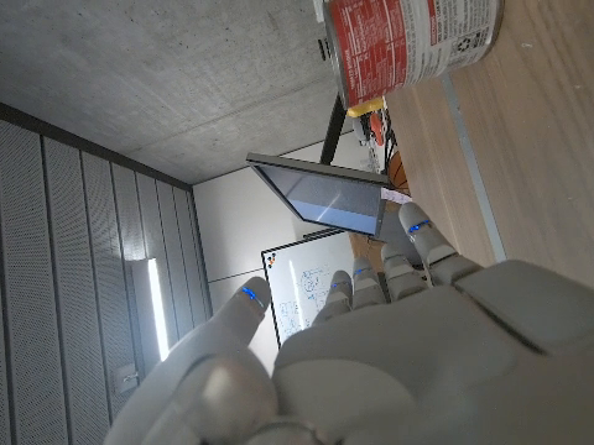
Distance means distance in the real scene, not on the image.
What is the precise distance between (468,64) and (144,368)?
202.5 cm

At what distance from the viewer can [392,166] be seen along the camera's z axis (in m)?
0.812

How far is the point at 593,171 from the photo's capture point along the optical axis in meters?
0.129

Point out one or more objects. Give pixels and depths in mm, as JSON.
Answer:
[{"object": "red-and-white can", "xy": [410, 40], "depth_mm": 176}]

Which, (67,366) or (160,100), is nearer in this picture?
(67,366)

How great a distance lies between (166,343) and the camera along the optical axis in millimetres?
1680

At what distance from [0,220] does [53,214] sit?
22.2 cm

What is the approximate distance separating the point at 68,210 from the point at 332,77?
1.615 meters

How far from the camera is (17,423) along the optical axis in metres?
1.061

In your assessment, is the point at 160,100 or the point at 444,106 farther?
the point at 160,100

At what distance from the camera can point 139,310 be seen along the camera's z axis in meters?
1.725

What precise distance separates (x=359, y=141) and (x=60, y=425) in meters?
2.405

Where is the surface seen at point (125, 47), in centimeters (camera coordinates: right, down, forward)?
(-71.6, -67.0, 119.3)

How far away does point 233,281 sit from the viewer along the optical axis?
2431 mm

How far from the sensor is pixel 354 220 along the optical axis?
1030 millimetres

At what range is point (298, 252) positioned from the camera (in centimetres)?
206.8

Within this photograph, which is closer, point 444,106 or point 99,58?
point 444,106

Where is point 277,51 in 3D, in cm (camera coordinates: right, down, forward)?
(-9.3, -77.4, 139.6)
